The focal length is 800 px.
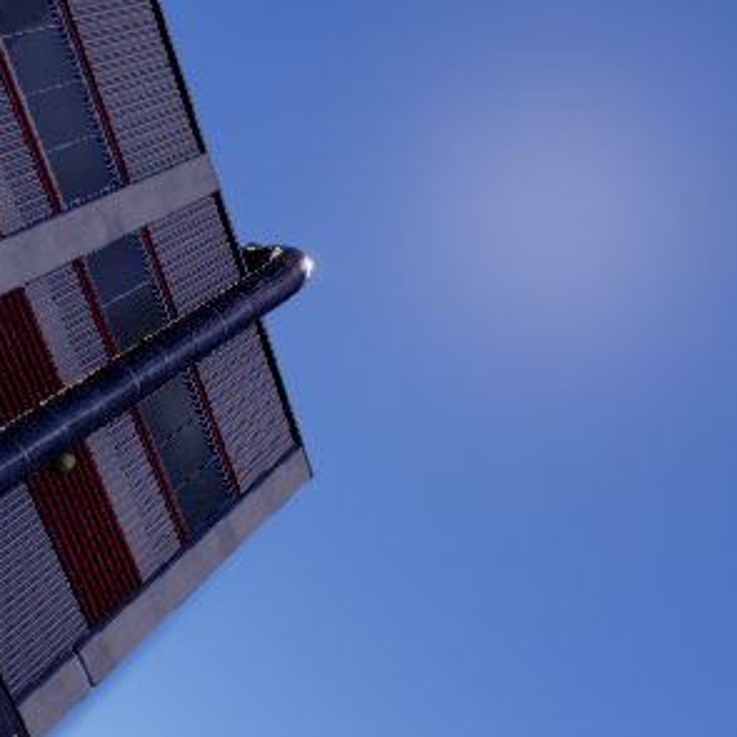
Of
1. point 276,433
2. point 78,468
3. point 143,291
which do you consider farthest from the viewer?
point 276,433

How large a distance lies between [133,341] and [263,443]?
4.81 metres

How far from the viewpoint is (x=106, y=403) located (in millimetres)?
14179

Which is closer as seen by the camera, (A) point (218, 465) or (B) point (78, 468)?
(B) point (78, 468)

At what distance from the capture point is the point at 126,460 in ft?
55.5

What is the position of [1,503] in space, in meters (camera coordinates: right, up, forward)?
(-7.01, -2.46, 14.64)

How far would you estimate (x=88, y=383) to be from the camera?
1413cm

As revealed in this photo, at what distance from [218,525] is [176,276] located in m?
5.93

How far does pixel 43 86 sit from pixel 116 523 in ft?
30.0

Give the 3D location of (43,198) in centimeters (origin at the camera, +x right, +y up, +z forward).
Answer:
(-655, 338, 1485)

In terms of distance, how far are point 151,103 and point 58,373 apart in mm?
6301

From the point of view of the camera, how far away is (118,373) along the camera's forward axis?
1453 centimetres

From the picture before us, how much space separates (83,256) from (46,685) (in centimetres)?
828

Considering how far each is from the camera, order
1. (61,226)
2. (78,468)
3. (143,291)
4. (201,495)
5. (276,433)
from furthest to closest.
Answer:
1. (276,433)
2. (201,495)
3. (143,291)
4. (78,468)
5. (61,226)

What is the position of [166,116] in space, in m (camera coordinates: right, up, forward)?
(-4.76, 5.77, 17.18)

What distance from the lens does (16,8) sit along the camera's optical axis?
46.5 ft

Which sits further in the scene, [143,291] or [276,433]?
[276,433]

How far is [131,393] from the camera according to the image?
14639mm

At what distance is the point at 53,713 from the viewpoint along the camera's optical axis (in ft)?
51.4

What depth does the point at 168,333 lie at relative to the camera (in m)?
15.6

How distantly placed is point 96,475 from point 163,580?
2973 millimetres

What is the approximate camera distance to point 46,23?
14.7m

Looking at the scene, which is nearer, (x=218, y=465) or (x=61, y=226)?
(x=61, y=226)
